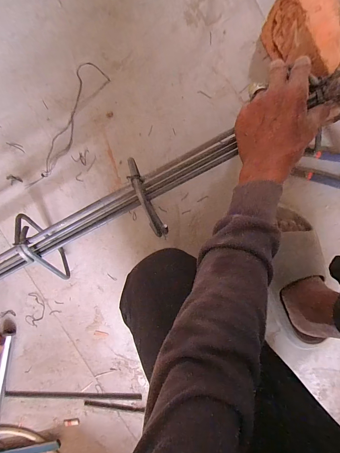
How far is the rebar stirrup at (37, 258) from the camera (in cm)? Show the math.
Endpoints: (14, 224), (70, 277)
True size: about 13.5 cm
Apparent size = sqrt((70 - 14)^2 + (277 - 224)^2) = 77 px
Focal length: about 250 px
Depth = focal length * true size / apparent size = 250 * 13.5 / 77 = 43.8 cm
